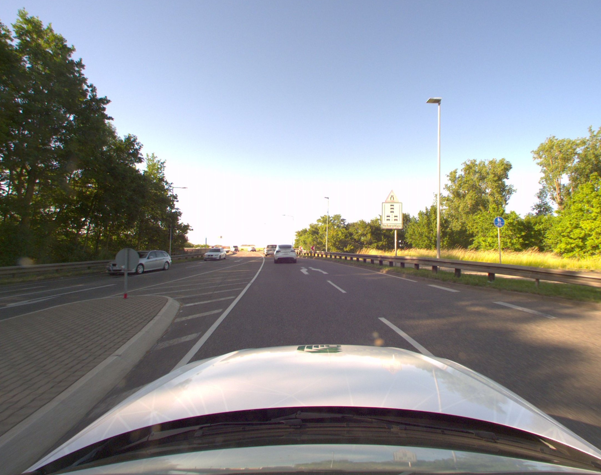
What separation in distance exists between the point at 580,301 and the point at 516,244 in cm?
4891

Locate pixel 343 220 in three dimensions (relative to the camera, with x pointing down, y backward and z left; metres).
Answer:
(-3.95, -62.43, -10.23)

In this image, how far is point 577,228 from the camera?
3664 centimetres

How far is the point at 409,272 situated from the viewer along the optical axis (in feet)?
37.4

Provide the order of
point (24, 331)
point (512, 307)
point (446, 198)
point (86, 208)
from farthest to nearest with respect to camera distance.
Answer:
1. point (446, 198)
2. point (86, 208)
3. point (512, 307)
4. point (24, 331)

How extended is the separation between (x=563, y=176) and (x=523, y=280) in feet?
220

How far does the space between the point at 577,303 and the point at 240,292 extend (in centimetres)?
876

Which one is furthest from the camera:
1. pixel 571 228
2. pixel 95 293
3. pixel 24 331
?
pixel 571 228

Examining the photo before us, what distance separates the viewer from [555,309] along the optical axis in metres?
5.45

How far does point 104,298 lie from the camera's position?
7.63m

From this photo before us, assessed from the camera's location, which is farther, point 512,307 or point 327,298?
point 327,298

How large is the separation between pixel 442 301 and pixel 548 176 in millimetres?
75573

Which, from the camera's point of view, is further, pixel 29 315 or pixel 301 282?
pixel 301 282

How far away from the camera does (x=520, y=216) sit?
147 feet

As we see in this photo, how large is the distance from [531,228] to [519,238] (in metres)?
7.21

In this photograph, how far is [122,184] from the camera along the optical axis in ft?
60.7

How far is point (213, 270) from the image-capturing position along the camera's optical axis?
18405 mm

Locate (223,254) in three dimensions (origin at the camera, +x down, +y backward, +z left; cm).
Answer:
(216, -3417, 948)

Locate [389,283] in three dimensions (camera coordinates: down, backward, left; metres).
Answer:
(1.74, -9.90, -3.39)

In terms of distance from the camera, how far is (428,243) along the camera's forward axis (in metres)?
53.6

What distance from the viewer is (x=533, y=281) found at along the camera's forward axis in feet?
28.3

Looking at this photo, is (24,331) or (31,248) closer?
(24,331)

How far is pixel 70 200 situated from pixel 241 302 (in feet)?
70.5
